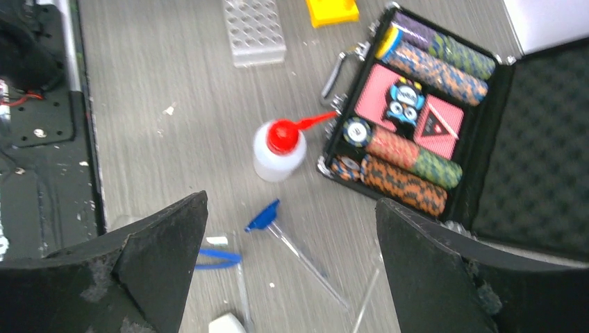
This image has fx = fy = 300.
forward reach from the gripper tips to the red-capped white squeeze bottle near column 278, row 138: 0.12 meters
the red-capped white squeeze bottle near column 278, row 138 L/R of the fingertips: Left
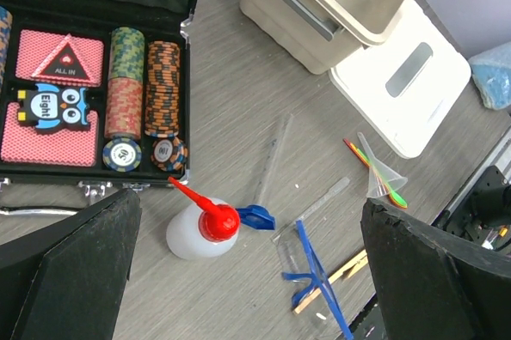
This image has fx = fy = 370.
forward reach from the gripper tips to the red-capped squeeze bottle near column 203, row 227: 0.08 meters
the red-capped squeeze bottle near column 203, row 227 L/R of the fingertips: Left
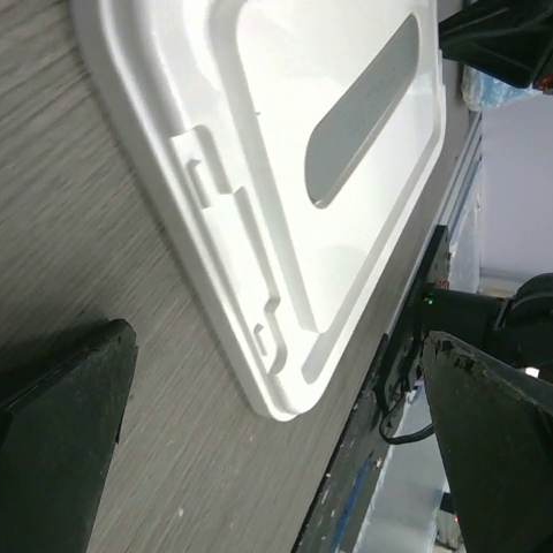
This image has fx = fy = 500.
forward reach from the gripper tips to the lid near column 316, row 66: 0.12 meters
the lid near column 316, row 66 L/R of the fingertips: Right
